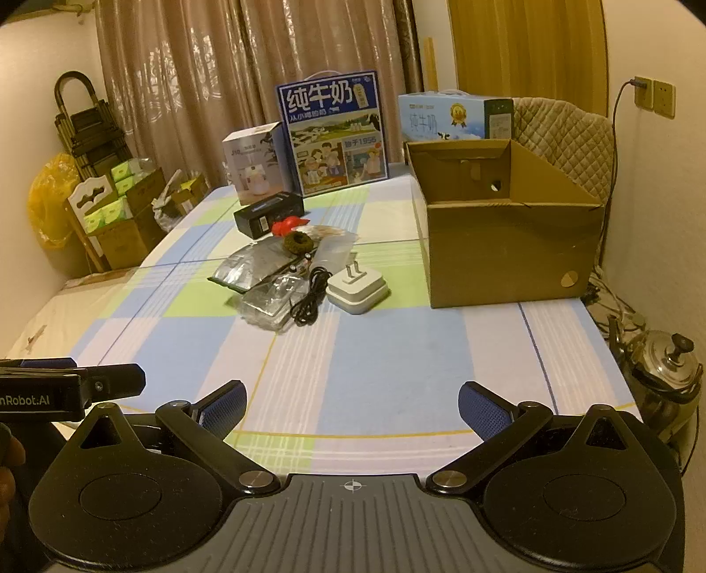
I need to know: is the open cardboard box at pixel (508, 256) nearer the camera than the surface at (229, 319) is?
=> yep
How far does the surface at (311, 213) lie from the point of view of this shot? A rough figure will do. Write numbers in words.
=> six hundred eighty-one millimetres
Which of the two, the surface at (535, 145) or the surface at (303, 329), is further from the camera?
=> the surface at (535, 145)
